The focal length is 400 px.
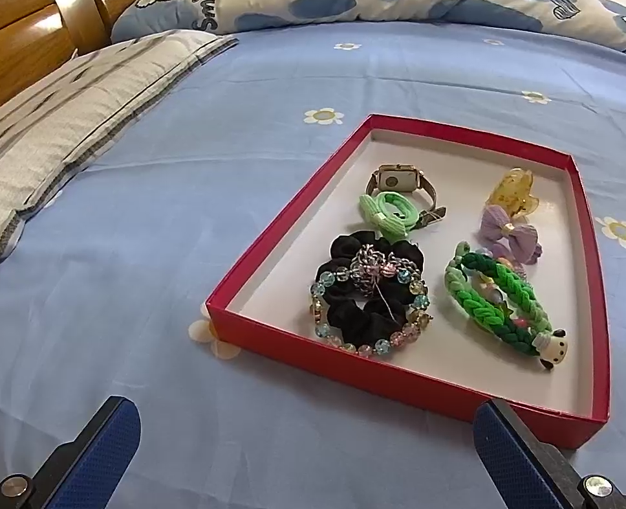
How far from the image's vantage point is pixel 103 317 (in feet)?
0.789

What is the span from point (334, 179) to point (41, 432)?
0.944 feet

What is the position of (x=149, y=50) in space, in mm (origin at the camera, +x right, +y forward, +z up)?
(-288, 608, 372)

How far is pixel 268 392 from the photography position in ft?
0.636

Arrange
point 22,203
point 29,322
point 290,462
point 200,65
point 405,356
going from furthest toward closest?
point 200,65 > point 22,203 > point 29,322 > point 405,356 > point 290,462

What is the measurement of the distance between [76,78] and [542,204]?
2.361ft

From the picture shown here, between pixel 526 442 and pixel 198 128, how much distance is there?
0.471 m

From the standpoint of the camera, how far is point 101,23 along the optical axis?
86.2cm

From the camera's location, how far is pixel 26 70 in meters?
0.659

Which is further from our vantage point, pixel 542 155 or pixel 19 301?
pixel 542 155

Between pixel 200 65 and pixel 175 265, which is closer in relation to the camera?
pixel 175 265

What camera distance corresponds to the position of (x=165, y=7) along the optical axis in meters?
0.770

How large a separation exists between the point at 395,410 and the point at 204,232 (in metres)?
0.198

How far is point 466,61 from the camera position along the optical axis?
0.594m

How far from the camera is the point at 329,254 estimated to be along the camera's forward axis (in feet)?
0.895

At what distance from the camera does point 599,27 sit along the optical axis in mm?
683

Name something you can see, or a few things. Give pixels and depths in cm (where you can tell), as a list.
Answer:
- purple bow (510, 234): 25.2 cm
- bead bracelet (367, 302)
- watch (399, 181): 32.1 cm
- striped pillow (21, 166): 36.3 cm
- red box (259, 248): 24.6 cm

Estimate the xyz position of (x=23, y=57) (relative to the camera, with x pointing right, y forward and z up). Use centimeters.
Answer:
(-64.2, 64.1, 46.1)
